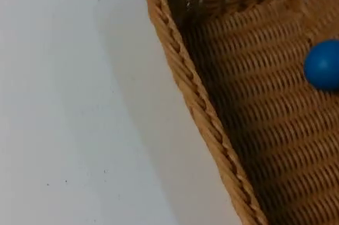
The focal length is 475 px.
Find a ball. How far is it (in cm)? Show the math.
Position in the image: (330, 65)
Edges: (331, 40), (331, 92)
Size in pixels = 92 - 40 = 52 px
Physical size: about 4.6 cm
Distance from the camera = focal length * physical size / size in pixels = 475 * 4.6 / 52 = 42.0 cm
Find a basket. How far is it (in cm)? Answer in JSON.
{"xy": [277, 126], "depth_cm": 42.3}
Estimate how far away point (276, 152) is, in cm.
41.1
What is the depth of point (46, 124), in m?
0.388
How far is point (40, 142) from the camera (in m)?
0.382
